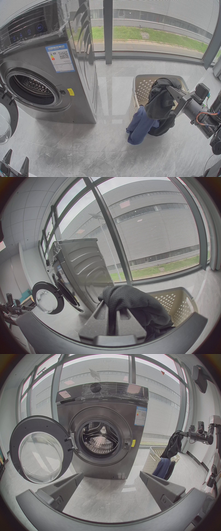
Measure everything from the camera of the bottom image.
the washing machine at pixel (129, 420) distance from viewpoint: 32.2 centimetres
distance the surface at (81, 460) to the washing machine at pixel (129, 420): 48.2 centimetres
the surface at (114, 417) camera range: 32.8 centimetres
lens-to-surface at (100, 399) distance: 27.3 centimetres
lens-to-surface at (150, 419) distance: 102.0 centimetres
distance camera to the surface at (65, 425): 35.1 centimetres
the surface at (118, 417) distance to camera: 32.4 centimetres
